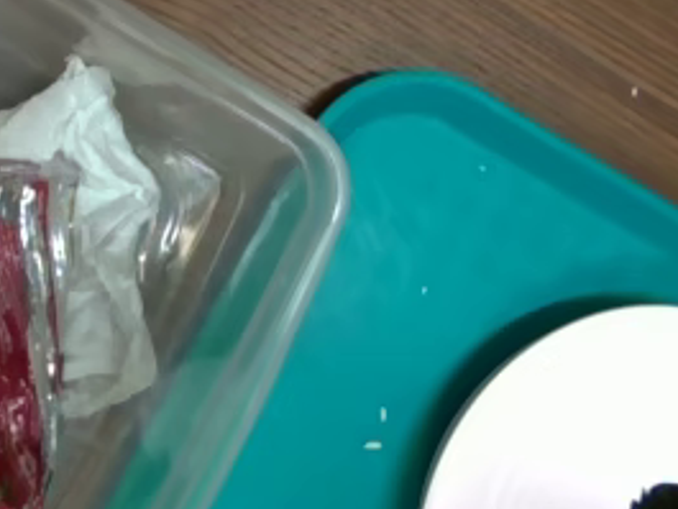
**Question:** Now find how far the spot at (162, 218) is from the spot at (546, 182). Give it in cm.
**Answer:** Approximately 15.5 cm

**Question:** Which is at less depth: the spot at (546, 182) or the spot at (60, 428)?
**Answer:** The spot at (60, 428)

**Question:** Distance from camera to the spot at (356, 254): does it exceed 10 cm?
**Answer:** Yes

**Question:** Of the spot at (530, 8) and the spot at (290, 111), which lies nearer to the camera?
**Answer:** The spot at (290, 111)

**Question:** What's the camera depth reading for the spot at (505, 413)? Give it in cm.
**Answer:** Approximately 33.8 cm

